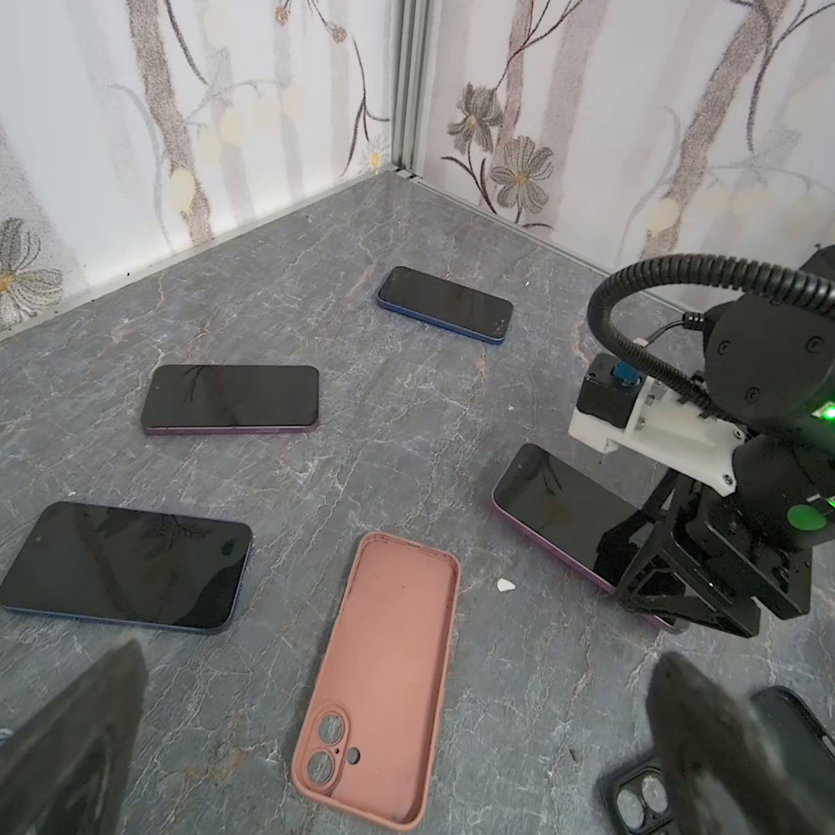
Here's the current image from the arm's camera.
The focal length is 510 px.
(1) If the photo is flipped horizontally, on which side of the purple phone near (197, 398) would the blue-edged phone near (445, 304) appear: right or left? Format: JSON
Solution: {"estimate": "left"}
(2) Is the purple phone near (197, 398)'s pixel x-coordinate greater than half the image width? Format: JSON
Solution: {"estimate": "no"}
